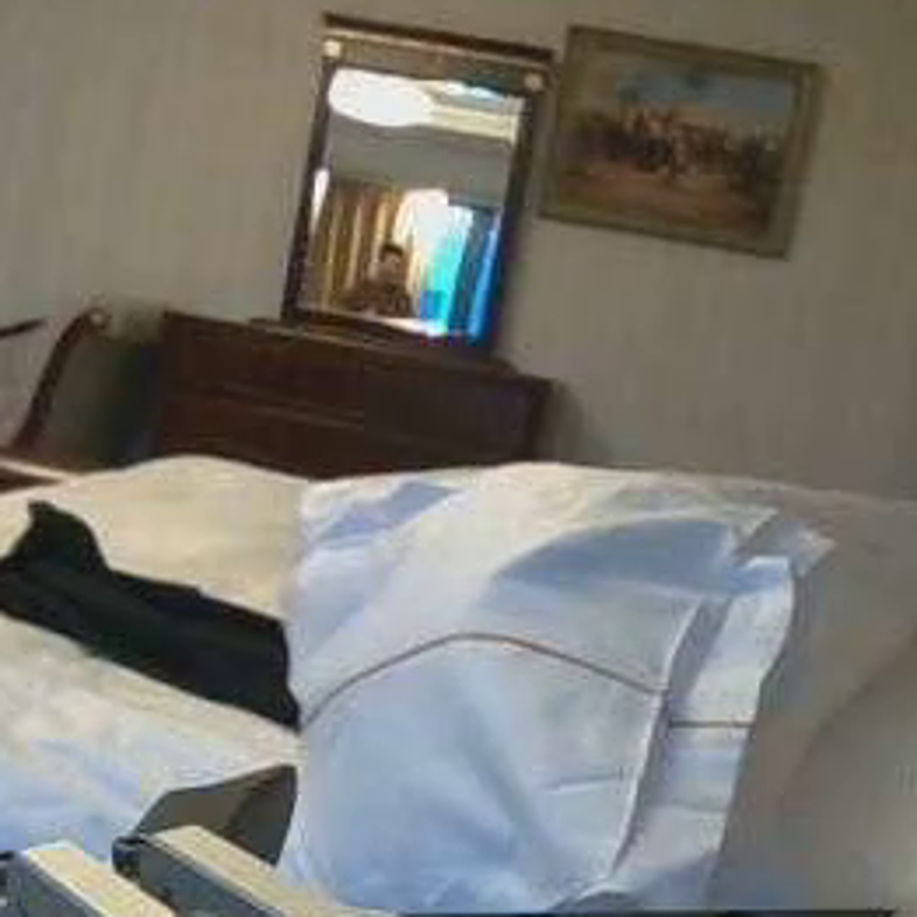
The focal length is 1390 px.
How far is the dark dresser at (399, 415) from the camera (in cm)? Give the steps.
Real span ≈ 110.0 cm
Endpoints: (164, 379), (541, 438)
Span in pixels = √((541 − 164)² + (438 − 379)²) = 382 px
Distance from the camera = focal length × real span ÷ span in pixels = 1390 × 110.0 ÷ 382 = 400.3 cm
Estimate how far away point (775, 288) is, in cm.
432.1
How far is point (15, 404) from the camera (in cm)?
383.4
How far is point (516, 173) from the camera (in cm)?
433.3
